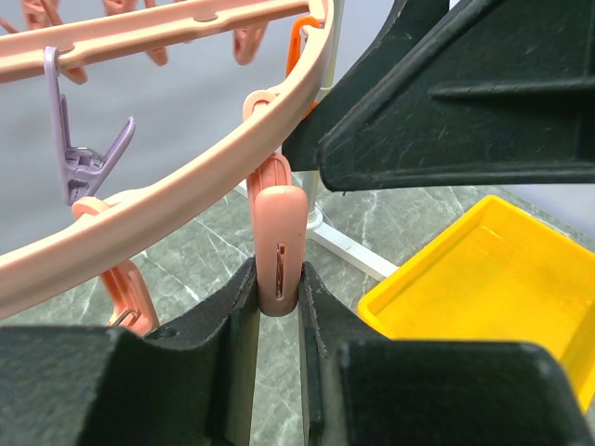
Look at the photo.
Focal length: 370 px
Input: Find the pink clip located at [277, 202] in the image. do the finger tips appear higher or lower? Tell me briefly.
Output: The finger tips are lower in the image.
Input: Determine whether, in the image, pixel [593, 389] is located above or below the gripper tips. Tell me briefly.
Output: In the image, pixel [593, 389] is below the gripper tips.
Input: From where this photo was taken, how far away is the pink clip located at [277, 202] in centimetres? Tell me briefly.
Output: Depth: 10.1 cm.
